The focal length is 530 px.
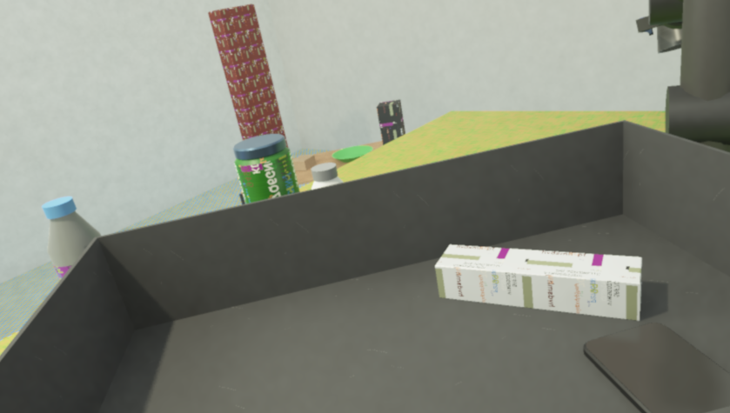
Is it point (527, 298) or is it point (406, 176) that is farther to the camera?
point (406, 176)

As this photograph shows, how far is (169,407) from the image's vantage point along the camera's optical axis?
462 mm

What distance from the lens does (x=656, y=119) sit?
3.174 ft

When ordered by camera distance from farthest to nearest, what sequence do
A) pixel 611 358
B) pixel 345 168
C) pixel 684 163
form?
1. pixel 345 168
2. pixel 684 163
3. pixel 611 358

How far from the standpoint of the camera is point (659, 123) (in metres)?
0.94

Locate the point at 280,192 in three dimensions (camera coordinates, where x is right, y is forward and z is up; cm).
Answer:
(-10.9, 67.8, 1.8)

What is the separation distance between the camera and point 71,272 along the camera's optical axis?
48.1 cm

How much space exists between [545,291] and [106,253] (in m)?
0.45

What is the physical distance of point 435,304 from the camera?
0.54m

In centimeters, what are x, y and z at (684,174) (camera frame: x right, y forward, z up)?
(31.6, 52.2, 3.2)

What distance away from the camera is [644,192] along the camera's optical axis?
23.30 inches

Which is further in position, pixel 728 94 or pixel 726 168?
pixel 728 94

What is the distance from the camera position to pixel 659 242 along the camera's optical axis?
57.0 centimetres

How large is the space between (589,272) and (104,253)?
0.48 meters

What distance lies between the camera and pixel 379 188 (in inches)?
22.91

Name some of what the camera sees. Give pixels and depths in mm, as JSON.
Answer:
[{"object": "box", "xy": [543, 280], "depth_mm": 483}]

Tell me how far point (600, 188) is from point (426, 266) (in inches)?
8.99

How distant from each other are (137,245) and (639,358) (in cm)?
48.5
